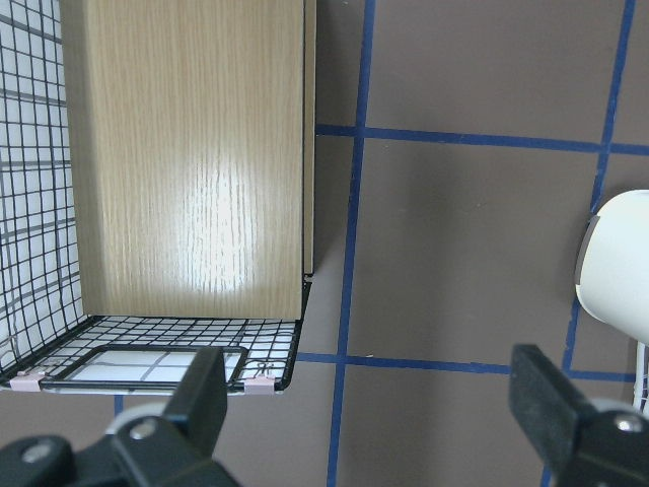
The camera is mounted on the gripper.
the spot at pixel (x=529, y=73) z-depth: 46.1 cm
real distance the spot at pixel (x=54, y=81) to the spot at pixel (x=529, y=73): 44.1 cm
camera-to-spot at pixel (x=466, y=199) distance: 47.5 cm
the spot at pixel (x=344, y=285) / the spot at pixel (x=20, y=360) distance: 28.6 cm
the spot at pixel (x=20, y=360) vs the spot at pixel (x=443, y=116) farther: The spot at pixel (x=443, y=116)
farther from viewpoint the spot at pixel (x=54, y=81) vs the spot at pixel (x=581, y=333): The spot at pixel (x=581, y=333)
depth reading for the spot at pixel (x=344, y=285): 48.4 cm
